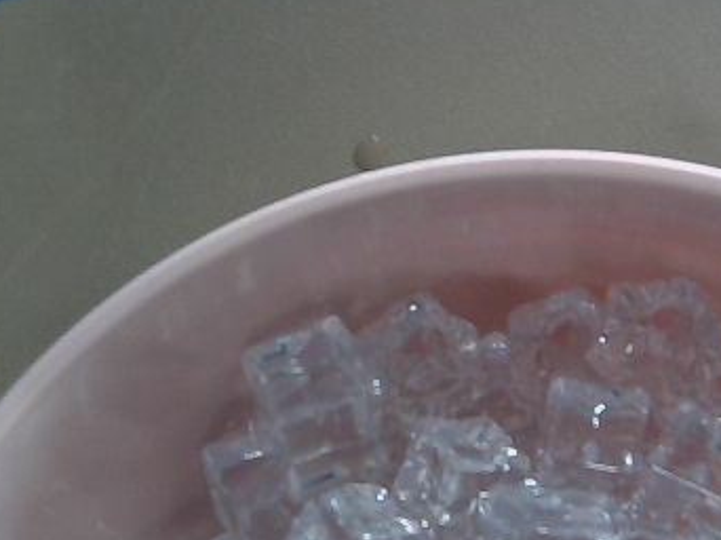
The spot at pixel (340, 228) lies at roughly 143 millimeters from the camera.
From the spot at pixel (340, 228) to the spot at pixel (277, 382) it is 49 millimeters.
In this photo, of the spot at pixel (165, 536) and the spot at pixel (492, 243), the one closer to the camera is the spot at pixel (492, 243).
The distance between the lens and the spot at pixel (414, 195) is 136 millimeters.
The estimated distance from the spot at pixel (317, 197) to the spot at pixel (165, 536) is 91 millimeters.
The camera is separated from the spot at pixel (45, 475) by 156 millimeters.
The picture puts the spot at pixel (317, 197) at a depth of 136 millimeters.
